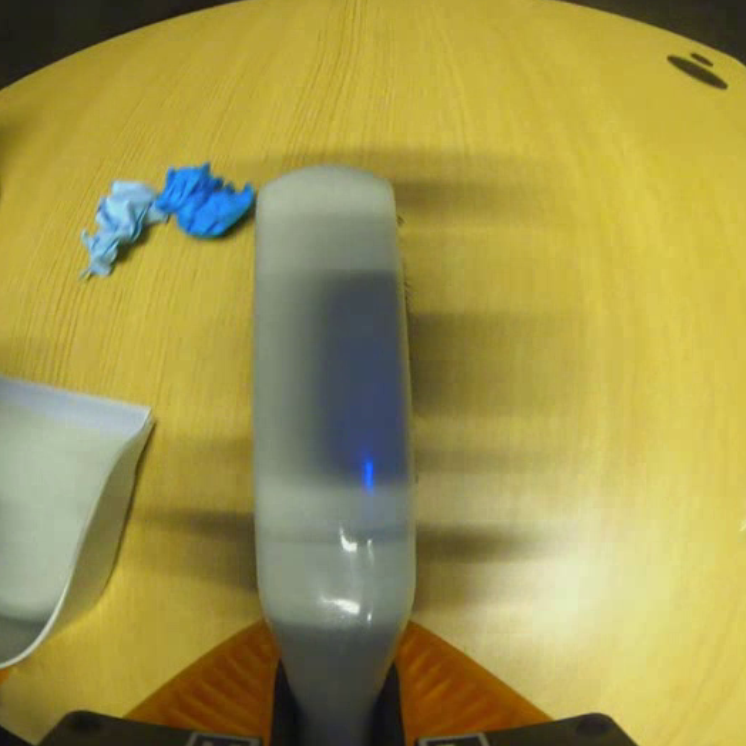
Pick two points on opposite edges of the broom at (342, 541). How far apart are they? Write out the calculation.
Physical span ≈ 3.6 cm
Opposite edges: (255, 546), (414, 538)
Span in the image = √((414 - 255)² + (546 - 538)²) = 159 px
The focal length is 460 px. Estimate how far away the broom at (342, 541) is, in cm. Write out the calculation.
Distance from the camera = focal length × physical span / span in the image = 460 × 3.6 / 159 = 10.4 cm
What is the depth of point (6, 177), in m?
0.22
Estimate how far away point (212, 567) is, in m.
0.19
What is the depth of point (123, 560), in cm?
19.7
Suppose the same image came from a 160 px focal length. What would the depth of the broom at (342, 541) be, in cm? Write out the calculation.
Distance from the camera = focal length × physical span / span in the image = 160 × 3.6 / 159 = 3.6 cm
